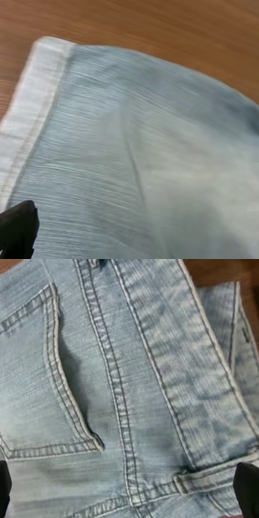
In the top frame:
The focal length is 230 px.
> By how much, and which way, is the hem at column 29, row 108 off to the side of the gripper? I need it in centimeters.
left: 11.3
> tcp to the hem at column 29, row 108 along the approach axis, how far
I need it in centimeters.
13.1
